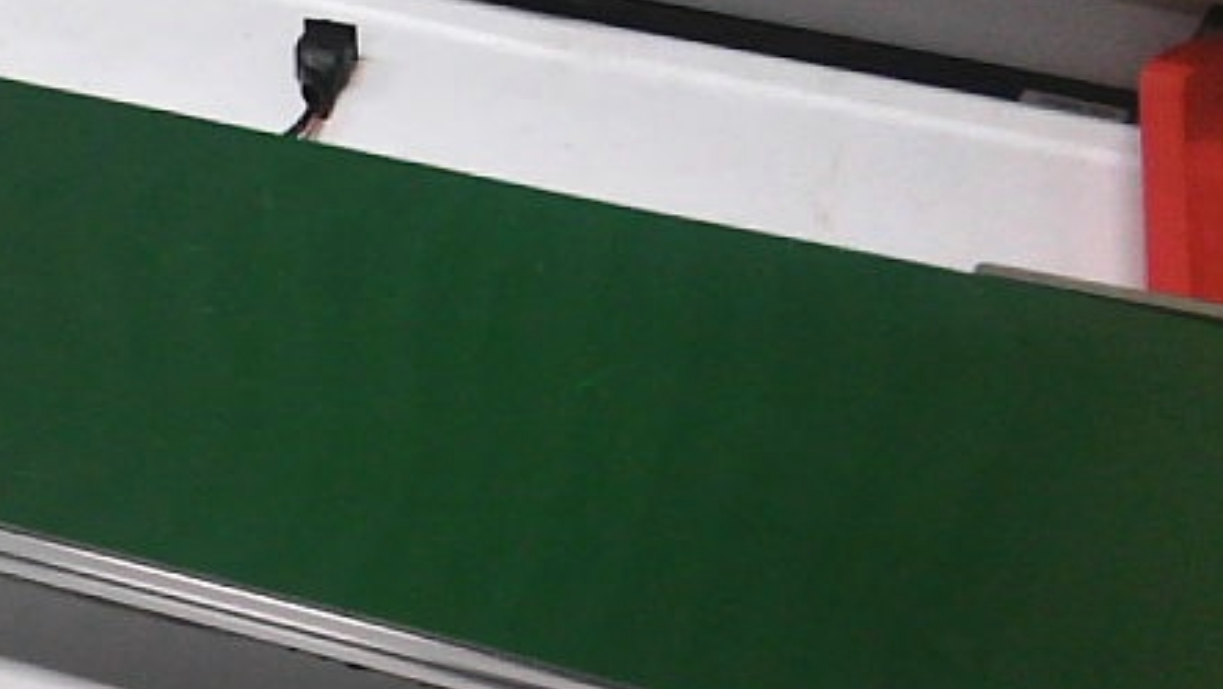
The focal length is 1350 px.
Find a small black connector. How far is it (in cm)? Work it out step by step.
Location: (329, 50)
Endpoints: (317, 123), (330, 21)
Size in the image = √((330 - 317)² + (123 - 21)²) = 103 px
Real size ≈ 4.0 cm
Depth = focal length × real size / size in the image = 1350 × 4.0 / 103 = 52.4 cm
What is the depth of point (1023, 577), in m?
0.302
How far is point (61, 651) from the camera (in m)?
0.354
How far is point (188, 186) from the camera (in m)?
0.374
